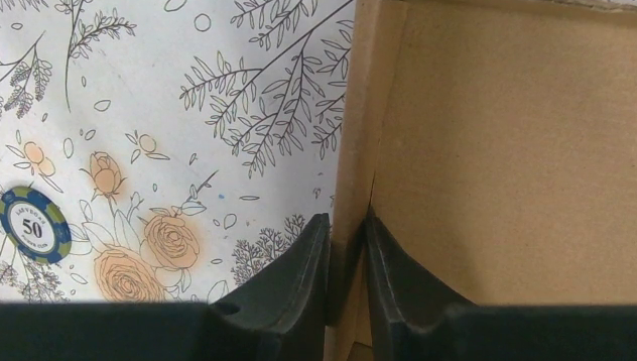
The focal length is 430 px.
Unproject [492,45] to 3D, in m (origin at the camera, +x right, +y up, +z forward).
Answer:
(0.048, 0.037, 0.114)

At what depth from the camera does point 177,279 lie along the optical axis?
0.200 metres

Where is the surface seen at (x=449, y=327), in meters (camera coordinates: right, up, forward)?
(0.011, -0.013, 0.037)

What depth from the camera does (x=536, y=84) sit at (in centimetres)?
11.4

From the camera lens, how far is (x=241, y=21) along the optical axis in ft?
0.466

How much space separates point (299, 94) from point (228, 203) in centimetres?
5.5

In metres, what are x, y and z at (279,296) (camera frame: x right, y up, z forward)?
(-0.007, -0.021, 0.081)

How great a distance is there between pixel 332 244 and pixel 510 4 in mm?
82

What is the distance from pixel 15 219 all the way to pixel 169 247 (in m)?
0.086

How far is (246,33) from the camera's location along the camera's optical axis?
0.143 metres

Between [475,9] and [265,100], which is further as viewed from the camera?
[265,100]

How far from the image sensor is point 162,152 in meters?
0.175

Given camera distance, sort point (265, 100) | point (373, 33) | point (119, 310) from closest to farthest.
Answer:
point (119, 310) → point (373, 33) → point (265, 100)

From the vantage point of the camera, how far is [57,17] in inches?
6.63

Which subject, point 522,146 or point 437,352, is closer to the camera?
point 437,352

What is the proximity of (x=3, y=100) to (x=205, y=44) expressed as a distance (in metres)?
0.107

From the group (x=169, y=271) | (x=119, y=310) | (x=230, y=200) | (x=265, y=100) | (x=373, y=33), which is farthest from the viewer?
(x=169, y=271)

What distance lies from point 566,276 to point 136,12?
0.170 metres

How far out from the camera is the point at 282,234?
0.553 ft

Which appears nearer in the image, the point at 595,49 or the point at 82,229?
the point at 595,49

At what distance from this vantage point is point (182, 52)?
6.09 inches

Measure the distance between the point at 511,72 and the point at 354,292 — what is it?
0.084 metres

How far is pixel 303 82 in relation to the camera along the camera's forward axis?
14.2cm
